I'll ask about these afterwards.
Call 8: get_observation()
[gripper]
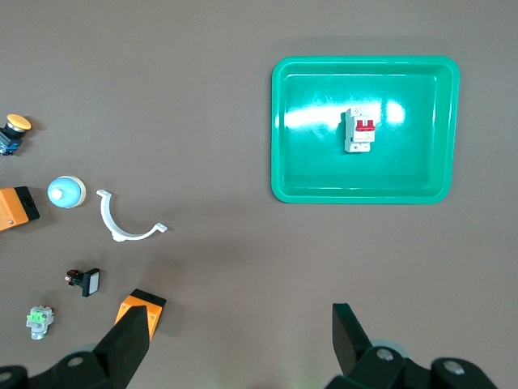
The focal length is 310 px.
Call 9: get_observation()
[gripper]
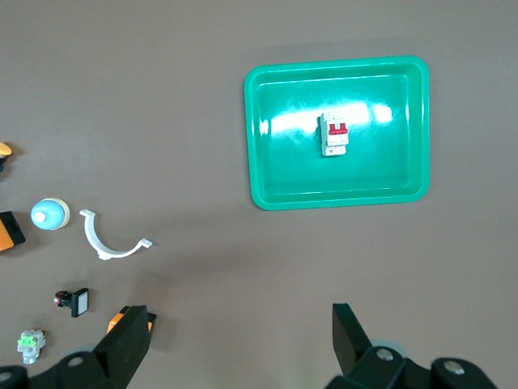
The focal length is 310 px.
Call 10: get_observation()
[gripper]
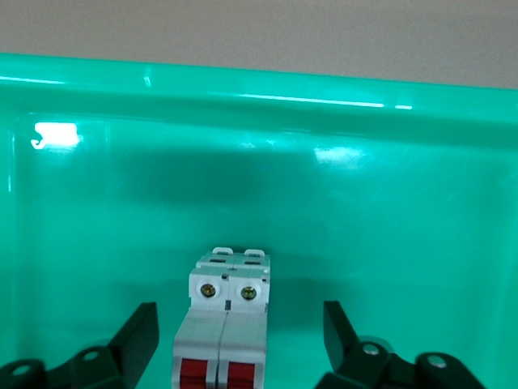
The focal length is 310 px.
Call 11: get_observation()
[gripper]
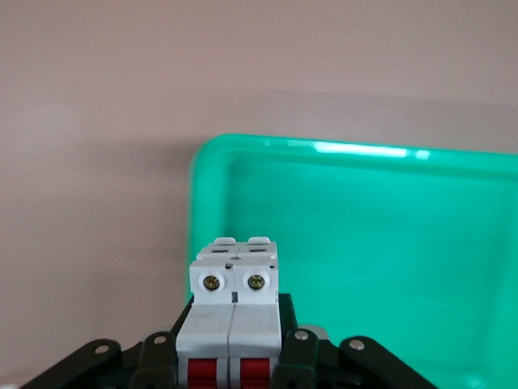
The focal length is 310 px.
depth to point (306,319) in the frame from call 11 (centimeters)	32.3
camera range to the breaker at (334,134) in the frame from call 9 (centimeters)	54.0
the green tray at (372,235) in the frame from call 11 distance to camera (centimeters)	30.2
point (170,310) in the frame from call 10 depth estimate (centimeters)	18.3
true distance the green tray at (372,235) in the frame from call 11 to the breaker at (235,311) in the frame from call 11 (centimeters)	21.6
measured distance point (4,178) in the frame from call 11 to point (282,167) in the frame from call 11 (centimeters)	28.9
